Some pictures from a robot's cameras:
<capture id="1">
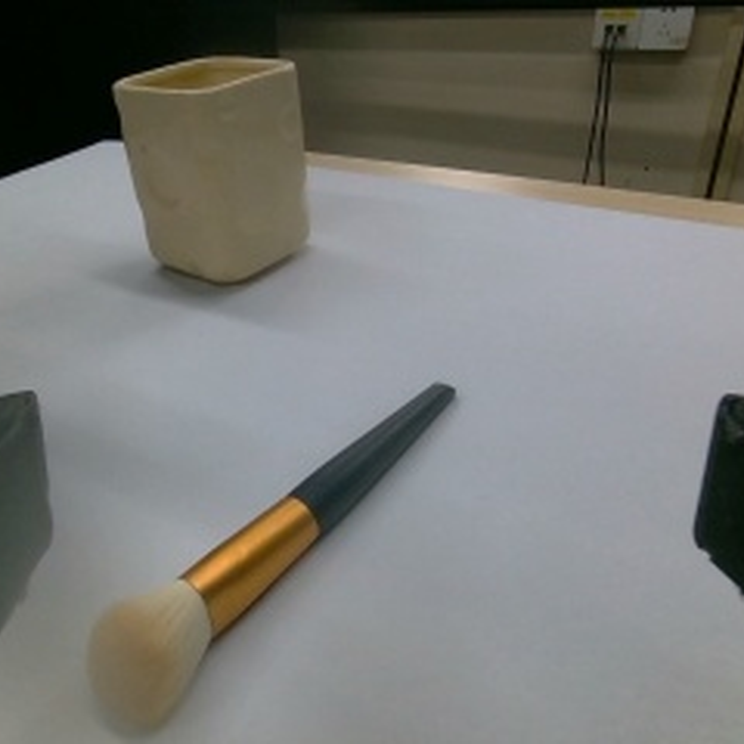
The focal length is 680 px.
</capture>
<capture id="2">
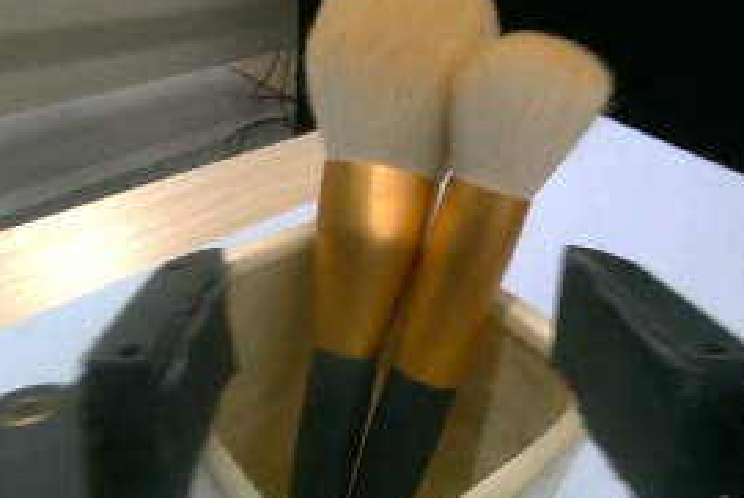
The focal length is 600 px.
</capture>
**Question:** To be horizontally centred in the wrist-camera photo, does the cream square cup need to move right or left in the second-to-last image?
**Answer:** right

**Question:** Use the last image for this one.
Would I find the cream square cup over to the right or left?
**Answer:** right

